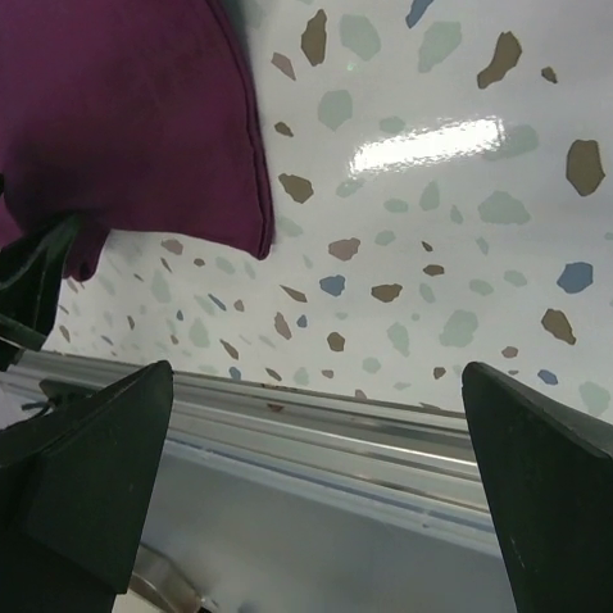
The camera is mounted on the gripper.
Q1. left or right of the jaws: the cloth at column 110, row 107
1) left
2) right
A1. 1)

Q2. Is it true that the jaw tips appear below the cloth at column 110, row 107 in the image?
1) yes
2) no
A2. 1)

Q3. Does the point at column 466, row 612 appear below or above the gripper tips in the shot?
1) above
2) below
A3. 2)

